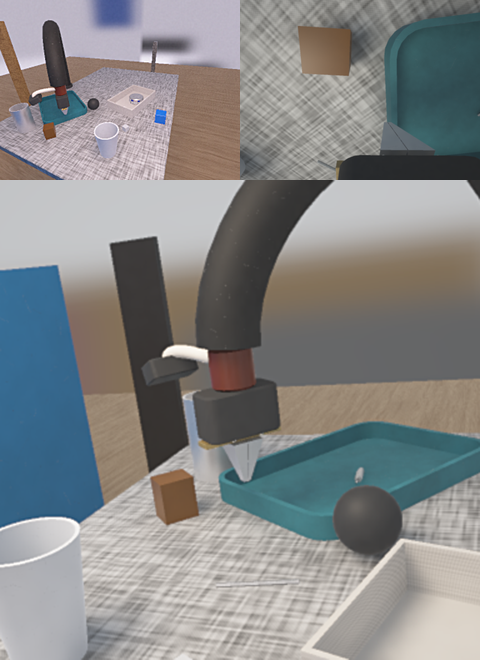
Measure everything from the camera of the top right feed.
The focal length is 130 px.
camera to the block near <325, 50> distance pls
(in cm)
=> 10.5
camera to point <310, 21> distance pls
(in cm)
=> 14.0
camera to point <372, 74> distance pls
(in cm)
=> 16.5
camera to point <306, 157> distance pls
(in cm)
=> 21.4
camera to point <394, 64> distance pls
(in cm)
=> 13.3
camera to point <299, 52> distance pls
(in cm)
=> 15.2
